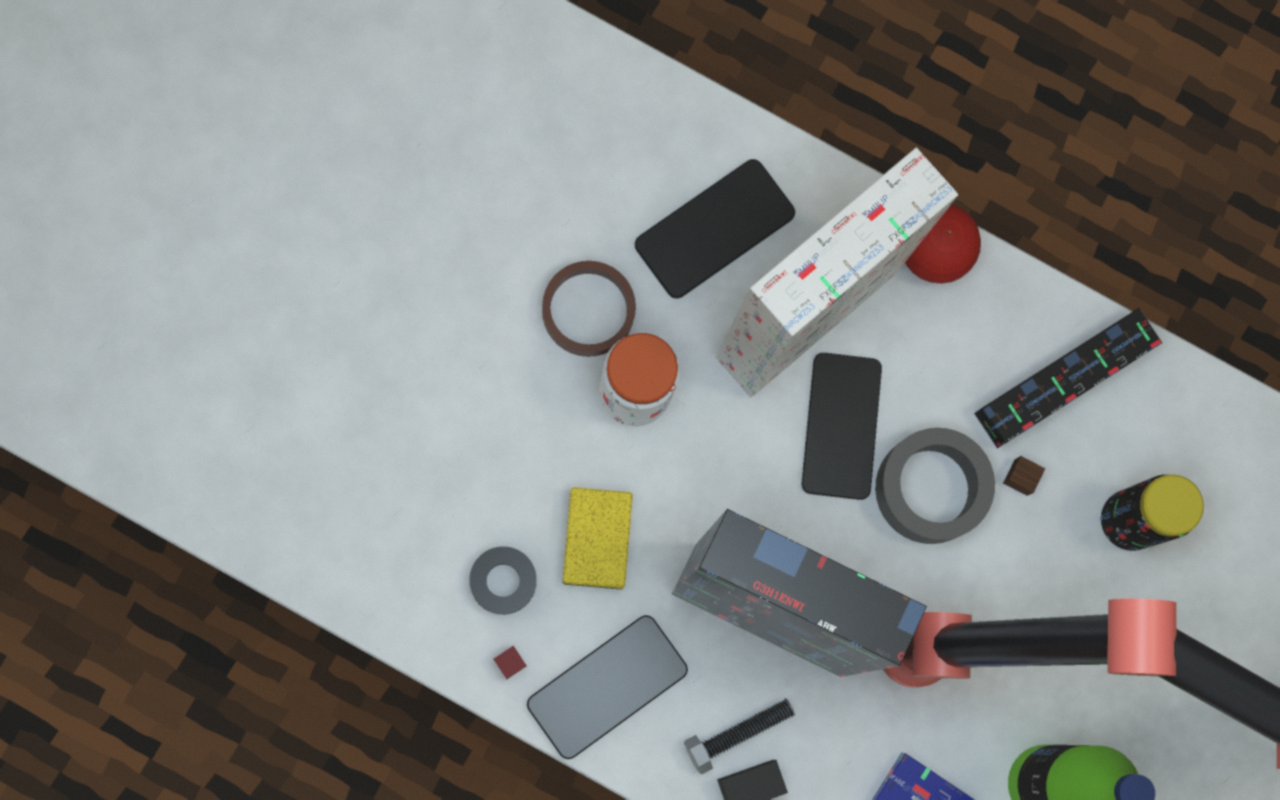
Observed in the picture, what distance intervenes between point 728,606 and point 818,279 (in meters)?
0.325

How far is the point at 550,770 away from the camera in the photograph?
258.2 cm

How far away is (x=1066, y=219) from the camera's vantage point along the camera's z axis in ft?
8.975

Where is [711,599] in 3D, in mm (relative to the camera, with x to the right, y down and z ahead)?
(65, 182, 1869)

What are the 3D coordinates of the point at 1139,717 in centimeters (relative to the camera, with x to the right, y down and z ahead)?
(48.8, 31.0, 200.3)

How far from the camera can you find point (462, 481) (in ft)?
6.575

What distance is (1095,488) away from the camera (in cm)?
203.7

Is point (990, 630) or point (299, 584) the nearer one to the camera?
point (990, 630)

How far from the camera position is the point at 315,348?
201.7cm

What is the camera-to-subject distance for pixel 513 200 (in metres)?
2.052

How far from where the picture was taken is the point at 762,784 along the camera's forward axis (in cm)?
194.0

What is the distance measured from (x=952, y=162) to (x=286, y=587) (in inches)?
46.63

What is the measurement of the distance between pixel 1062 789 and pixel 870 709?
0.247 metres

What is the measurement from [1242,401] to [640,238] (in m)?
0.626

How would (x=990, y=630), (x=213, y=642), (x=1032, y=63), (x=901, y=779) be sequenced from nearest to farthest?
(x=990, y=630) < (x=901, y=779) < (x=213, y=642) < (x=1032, y=63)

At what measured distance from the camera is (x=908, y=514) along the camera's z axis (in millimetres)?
1974

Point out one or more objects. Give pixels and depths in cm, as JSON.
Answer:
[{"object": "box", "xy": [833, 272], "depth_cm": 172.7}]

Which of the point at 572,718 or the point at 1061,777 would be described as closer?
the point at 1061,777
